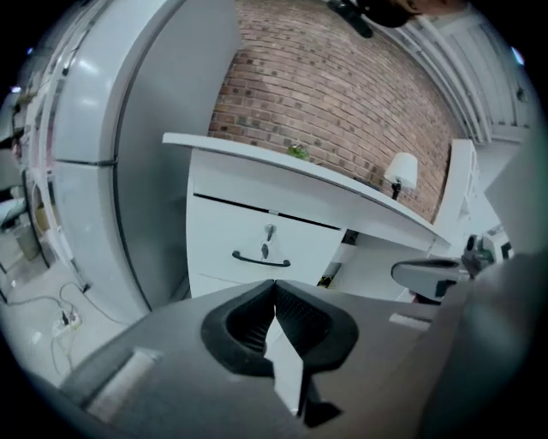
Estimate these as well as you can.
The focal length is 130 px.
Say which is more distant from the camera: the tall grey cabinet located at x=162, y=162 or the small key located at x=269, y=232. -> the tall grey cabinet
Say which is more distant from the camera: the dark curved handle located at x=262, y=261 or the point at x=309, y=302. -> the dark curved handle located at x=262, y=261
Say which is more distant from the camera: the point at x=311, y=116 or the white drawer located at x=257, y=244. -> the point at x=311, y=116
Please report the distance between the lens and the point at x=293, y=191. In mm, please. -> 220 mm
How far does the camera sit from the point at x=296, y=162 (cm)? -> 14.9 cm
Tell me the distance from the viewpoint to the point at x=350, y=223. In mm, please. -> 258 mm
